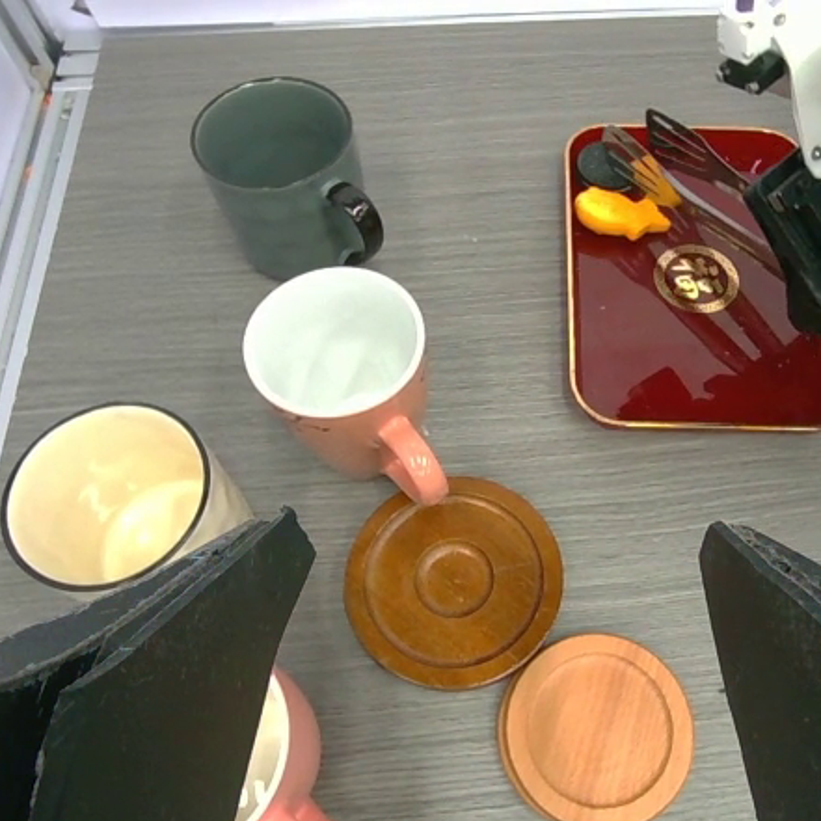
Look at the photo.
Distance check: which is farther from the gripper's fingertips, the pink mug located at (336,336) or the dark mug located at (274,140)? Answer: the dark mug
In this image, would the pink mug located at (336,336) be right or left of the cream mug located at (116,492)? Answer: right
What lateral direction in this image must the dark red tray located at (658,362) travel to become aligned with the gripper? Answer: left
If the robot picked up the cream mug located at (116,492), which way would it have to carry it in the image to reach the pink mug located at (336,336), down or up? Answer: up
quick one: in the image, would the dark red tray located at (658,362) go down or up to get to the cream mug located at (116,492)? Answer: down
